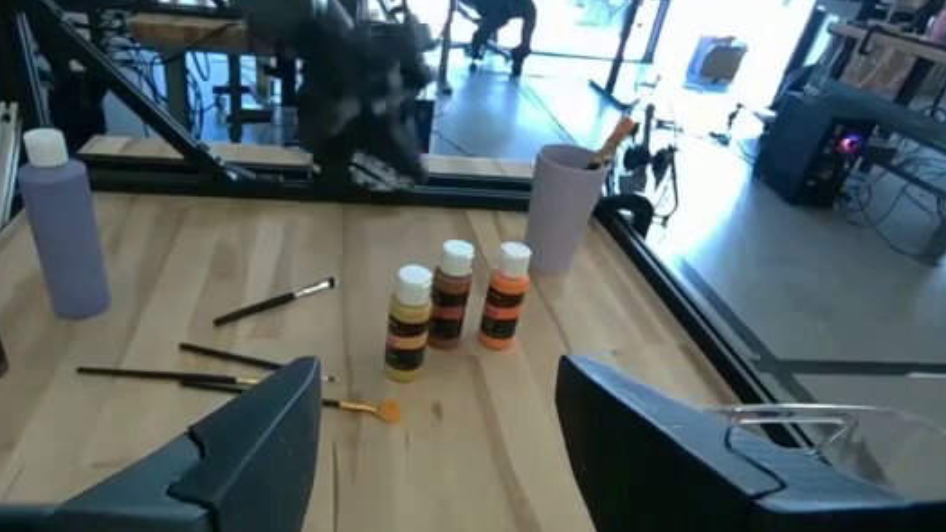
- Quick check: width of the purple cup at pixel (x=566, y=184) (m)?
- 0.063m
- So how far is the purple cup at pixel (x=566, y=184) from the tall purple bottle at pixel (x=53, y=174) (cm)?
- 47.1cm
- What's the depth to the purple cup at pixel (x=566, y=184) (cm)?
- 60.6cm
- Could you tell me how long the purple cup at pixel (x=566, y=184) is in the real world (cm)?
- 14.3cm
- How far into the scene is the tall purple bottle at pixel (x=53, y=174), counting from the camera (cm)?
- 45.6cm
